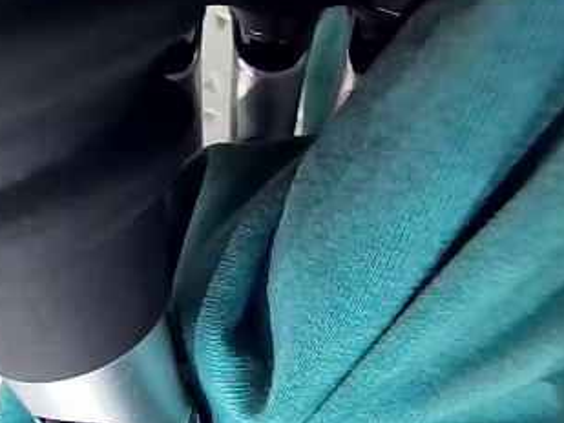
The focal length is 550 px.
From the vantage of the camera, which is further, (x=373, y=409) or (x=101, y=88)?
(x=373, y=409)

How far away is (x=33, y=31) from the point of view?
0.051 metres

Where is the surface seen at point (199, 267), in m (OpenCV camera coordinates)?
(-0.012, 0.008, 0.082)

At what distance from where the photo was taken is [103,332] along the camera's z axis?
66mm

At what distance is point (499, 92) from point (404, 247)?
21 mm

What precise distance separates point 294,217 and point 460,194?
0.066 feet

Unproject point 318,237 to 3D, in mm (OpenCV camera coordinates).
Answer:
(5, 3, 72)

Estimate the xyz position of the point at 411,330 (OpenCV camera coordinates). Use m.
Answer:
(0.017, 0.016, 0.074)

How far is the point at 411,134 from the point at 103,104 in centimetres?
3.7

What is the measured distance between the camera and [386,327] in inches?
2.96

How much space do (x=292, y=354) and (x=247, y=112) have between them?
7.1 centimetres

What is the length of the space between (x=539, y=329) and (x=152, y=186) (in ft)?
0.172

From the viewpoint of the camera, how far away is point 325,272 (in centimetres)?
7.2

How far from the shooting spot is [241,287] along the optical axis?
3.18 inches

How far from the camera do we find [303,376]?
0.077 m

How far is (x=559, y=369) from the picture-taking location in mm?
76

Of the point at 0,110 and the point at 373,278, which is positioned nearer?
the point at 0,110

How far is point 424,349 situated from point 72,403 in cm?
4.9

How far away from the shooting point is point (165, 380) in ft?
0.255

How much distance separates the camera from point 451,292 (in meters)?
0.073

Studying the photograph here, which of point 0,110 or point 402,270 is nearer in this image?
point 0,110
